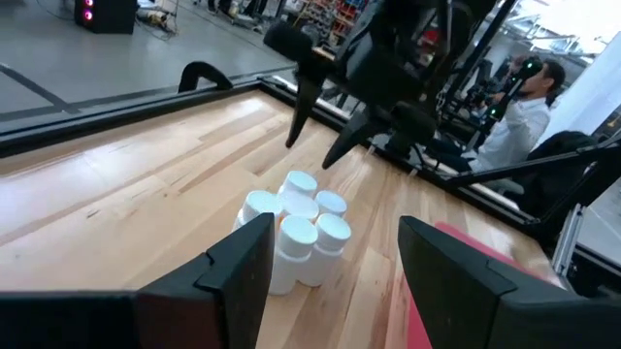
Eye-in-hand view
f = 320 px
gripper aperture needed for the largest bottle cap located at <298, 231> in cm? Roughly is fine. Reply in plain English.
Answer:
The estimated width of the largest bottle cap located at <298, 231> is 3 cm.
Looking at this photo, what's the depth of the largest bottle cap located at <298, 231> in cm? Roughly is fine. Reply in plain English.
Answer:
From the viewpoint of this photo, the largest bottle cap located at <298, 231> is 28 cm away.
